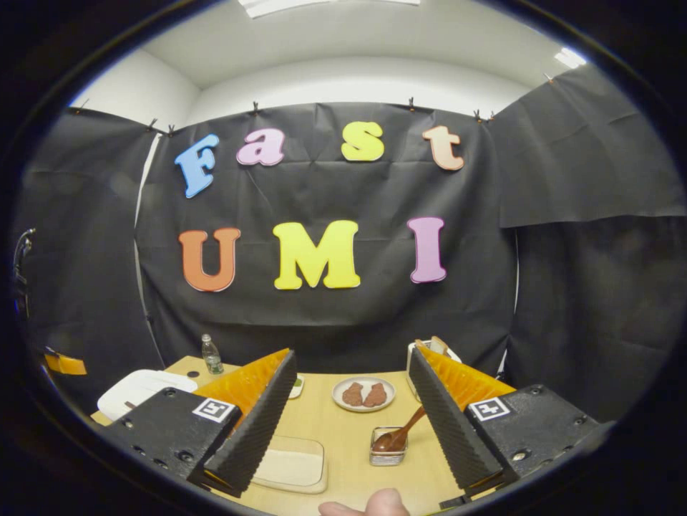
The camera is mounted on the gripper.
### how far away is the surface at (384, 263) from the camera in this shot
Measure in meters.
Approximately 0.928 meters.

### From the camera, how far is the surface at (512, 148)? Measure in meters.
Maybe 0.799 meters.

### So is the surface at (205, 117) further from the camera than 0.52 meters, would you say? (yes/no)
yes

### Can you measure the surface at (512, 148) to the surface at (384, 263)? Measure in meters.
Roughly 0.956 meters.

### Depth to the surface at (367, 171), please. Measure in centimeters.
The depth is 95.1 centimeters.

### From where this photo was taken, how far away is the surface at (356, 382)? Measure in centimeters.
Roughly 67.9 centimeters.

